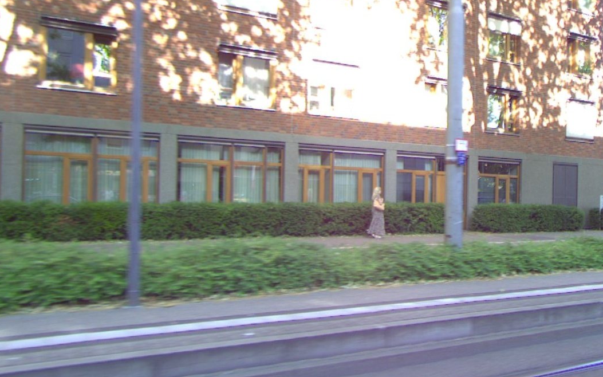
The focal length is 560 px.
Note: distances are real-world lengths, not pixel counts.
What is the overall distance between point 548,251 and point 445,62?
12.0ft

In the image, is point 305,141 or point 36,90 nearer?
point 36,90

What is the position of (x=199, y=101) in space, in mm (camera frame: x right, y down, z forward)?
(-3191, -2678, 18727)

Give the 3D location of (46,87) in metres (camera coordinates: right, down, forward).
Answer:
(-7.10, -2.75, 17.08)

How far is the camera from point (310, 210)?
60.0 ft

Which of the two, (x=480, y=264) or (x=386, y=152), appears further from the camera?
(x=386, y=152)

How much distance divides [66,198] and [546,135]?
1984 centimetres

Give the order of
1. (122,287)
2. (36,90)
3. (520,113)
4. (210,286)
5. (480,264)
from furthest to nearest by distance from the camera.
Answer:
(520,113), (36,90), (480,264), (210,286), (122,287)

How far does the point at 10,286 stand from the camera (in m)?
6.31

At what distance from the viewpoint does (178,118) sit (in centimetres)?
1849

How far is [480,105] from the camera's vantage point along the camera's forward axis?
23474 mm

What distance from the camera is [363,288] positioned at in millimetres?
7170

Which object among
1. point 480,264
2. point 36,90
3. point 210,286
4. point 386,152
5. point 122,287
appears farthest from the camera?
point 386,152

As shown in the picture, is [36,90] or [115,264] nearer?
[115,264]

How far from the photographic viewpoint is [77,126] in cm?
1746

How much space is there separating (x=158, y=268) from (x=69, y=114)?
11734 mm

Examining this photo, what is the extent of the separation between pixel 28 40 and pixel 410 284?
14.0 meters

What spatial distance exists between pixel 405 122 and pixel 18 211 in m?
13.3

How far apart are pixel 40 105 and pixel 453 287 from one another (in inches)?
551

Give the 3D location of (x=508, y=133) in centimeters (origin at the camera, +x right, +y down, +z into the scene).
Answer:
(919, -236, 2408)

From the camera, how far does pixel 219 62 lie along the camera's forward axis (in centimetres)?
1964

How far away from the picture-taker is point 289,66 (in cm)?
2004

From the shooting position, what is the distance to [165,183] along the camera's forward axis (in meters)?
18.3
